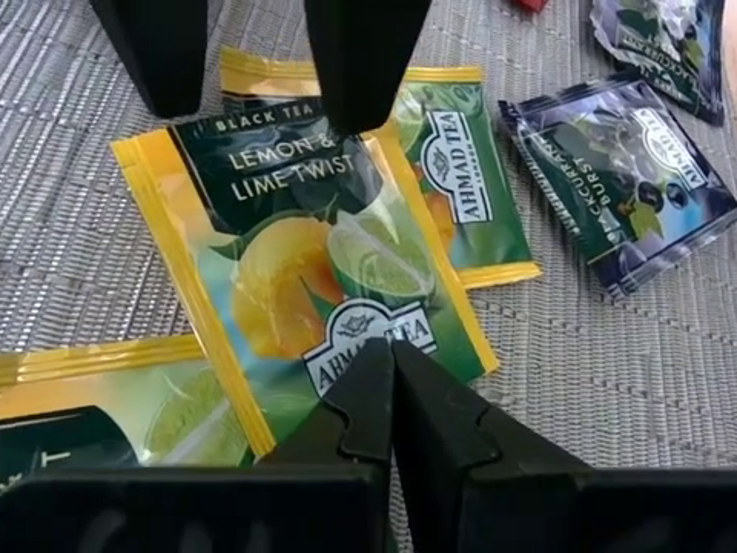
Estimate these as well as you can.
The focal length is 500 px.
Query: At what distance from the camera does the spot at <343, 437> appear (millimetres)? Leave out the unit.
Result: 64
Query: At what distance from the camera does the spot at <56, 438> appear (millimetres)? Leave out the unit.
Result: 73
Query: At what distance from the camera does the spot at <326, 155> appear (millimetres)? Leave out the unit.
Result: 97
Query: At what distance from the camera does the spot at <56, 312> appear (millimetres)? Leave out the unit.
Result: 78
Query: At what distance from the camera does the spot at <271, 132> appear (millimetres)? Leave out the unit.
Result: 94
